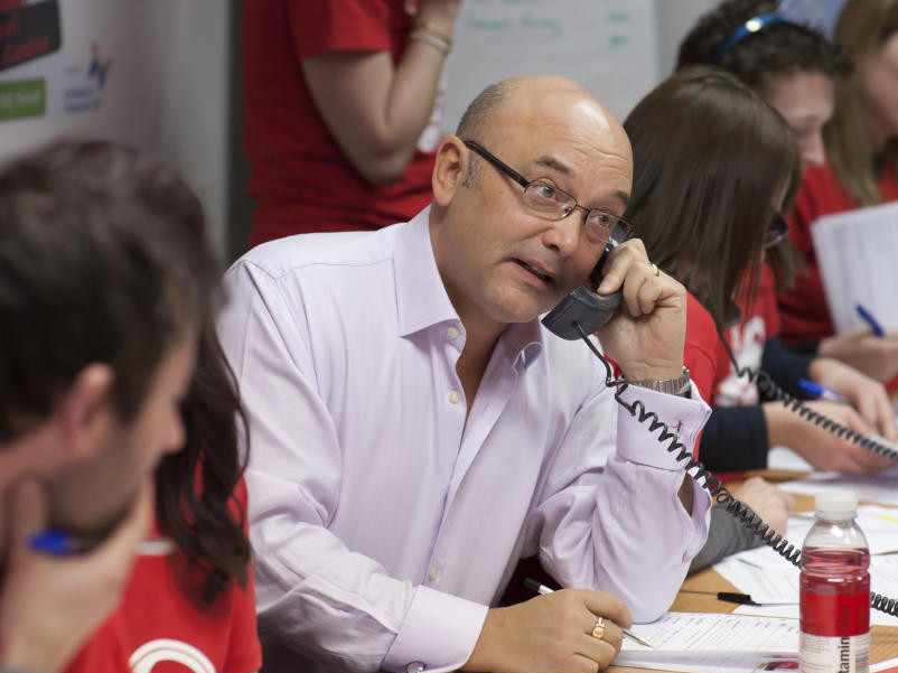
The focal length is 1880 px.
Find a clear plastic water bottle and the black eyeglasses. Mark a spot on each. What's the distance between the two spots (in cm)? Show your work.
Clear plastic water bottle: pixel (834, 605), depth ≈ 154.9 cm
Black eyeglasses: pixel (559, 203), depth ≈ 179.8 cm
Offset in the image plane ≈ 41.9 cm
Depth offset = 179.8 − 154.9 = 24.9 cm
Distance = √(offset in the image plane² + depth offset²) = √(41.9² + 24.9²) = 48.7 cm
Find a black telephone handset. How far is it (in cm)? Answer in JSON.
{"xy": [585, 305], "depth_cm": 185.2}
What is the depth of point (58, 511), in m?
1.145
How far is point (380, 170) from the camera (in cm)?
238.3
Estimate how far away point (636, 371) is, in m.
1.890
